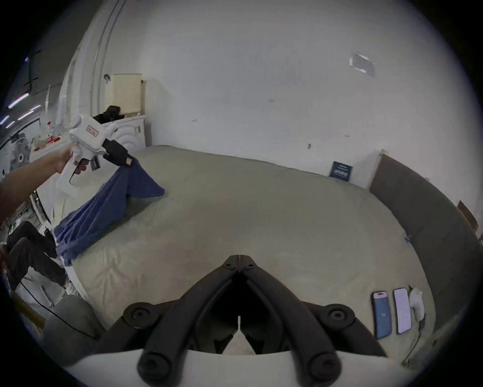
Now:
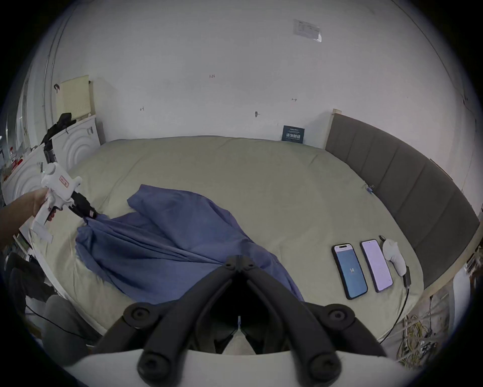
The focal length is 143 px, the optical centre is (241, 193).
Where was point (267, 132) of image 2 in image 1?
[316, 166]
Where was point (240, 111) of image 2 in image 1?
[294, 141]
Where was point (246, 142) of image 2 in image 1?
[297, 174]
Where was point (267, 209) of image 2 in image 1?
[323, 253]
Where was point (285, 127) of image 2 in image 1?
[335, 163]
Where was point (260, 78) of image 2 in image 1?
[316, 110]
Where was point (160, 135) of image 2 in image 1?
[210, 150]
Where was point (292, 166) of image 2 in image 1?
[343, 208]
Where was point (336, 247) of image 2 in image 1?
[375, 294]
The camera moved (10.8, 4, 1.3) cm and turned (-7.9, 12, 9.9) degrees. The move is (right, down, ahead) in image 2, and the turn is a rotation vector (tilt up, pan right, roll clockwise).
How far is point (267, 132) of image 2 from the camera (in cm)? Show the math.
Match in image 1: (316, 166)
Lens distortion: too large to triangulate
Depth ~ 102.0 cm
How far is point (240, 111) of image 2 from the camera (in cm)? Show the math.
Match in image 1: (294, 141)
Lens distortion: too large to triangulate
Depth ~ 93.3 cm
